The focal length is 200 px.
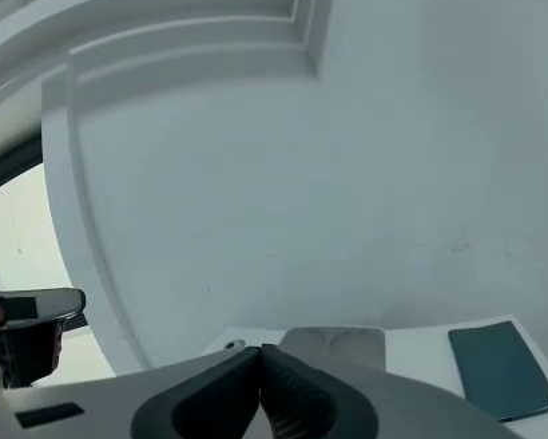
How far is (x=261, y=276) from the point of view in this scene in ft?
2.165

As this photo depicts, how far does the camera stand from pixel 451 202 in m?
0.423

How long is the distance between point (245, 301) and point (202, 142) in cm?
54.4

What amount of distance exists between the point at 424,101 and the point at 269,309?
77.7 cm

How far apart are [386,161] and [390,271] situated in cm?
37.2

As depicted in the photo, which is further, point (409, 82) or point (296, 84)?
point (296, 84)

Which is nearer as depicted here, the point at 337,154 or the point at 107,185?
the point at 107,185

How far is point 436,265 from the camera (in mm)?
486

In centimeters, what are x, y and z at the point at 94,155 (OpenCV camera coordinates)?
(-55.9, -21.8, 50.1)

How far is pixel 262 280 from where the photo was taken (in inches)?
25.99

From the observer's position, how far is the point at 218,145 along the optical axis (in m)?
0.637

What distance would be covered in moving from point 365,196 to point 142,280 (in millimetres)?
805

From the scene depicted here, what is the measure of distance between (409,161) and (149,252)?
0.810 m

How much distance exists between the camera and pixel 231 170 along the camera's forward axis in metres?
0.647

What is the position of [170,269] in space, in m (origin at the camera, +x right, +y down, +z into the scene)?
(-0.322, 0.150, 0.567)

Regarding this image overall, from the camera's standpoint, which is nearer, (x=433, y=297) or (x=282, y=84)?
(x=433, y=297)

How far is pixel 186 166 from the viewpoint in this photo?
0.600 meters

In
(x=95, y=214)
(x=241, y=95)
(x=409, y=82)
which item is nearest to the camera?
(x=409, y=82)

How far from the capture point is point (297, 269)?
70.2 cm

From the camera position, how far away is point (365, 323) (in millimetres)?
747

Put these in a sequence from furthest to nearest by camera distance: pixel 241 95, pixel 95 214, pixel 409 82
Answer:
pixel 241 95, pixel 95 214, pixel 409 82

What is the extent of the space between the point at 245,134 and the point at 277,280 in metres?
0.512

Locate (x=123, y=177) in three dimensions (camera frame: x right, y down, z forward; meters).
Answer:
(-0.458, -0.141, 0.534)
